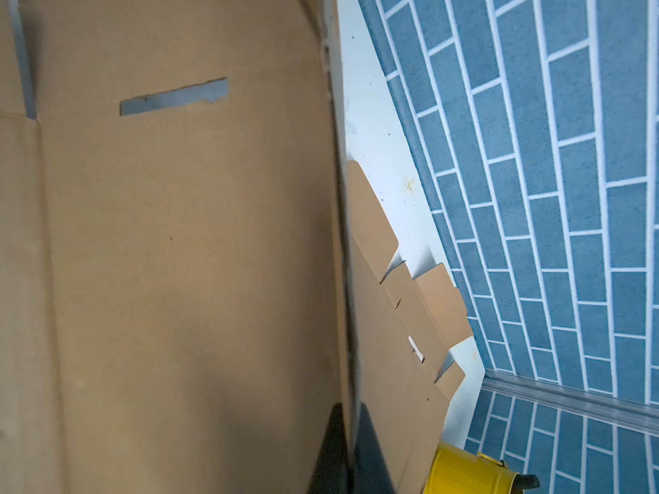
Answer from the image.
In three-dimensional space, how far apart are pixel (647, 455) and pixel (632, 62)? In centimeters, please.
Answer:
approx. 58.0 cm
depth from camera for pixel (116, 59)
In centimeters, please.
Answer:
approx. 13.4 cm
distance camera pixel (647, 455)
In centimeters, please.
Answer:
approx. 42.5 cm
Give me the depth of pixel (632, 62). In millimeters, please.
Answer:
approx. 268 mm
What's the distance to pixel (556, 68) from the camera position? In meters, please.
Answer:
approx. 0.304 m
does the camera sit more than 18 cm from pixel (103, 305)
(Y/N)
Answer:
N
